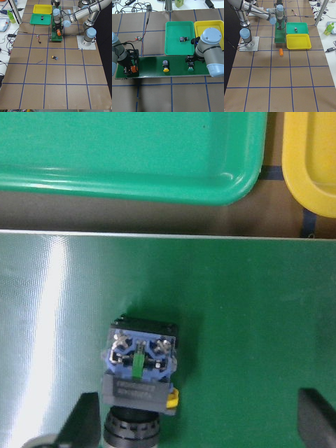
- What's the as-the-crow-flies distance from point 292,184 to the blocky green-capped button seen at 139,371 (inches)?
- about 5.7 in
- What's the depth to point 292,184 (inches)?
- about 8.0 in
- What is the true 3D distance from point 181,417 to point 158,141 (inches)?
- about 7.2 in
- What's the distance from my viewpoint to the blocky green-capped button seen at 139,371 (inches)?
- about 6.0 in
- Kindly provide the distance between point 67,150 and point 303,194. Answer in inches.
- about 6.5 in
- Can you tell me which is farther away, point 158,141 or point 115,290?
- point 158,141
